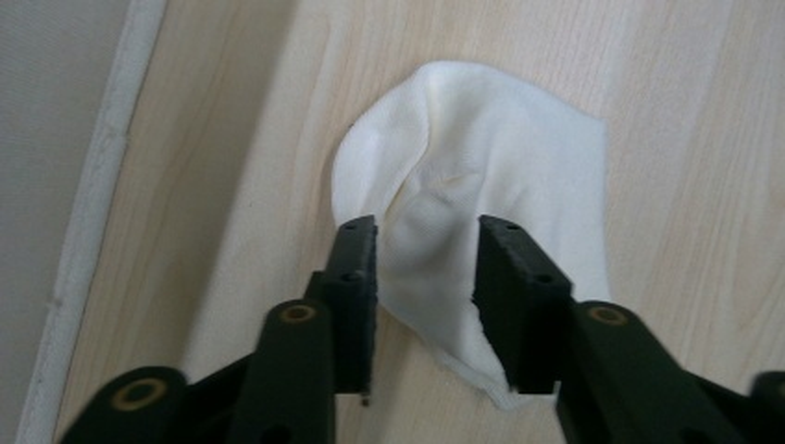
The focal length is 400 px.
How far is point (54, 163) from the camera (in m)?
0.11
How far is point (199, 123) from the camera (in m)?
0.12
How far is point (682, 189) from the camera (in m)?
0.14
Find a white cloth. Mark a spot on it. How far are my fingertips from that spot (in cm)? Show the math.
Where the fingertips would meet: pixel (426, 248), depth: about 11.4 cm
White cloth: pixel (467, 147), depth: about 10.6 cm
Ahead = object depth - fingertip depth = 10.6 - 11.4 = -0.8 cm
Right of the fingertips: about 1.0 cm
Down from the fingertips: about -2.7 cm
Total distance = sqrt(ahead^2 + right^2 + down^2) = sqrt((-0.8)^2 + 1.0^2 + (-2.7)^2) = 3.0 cm
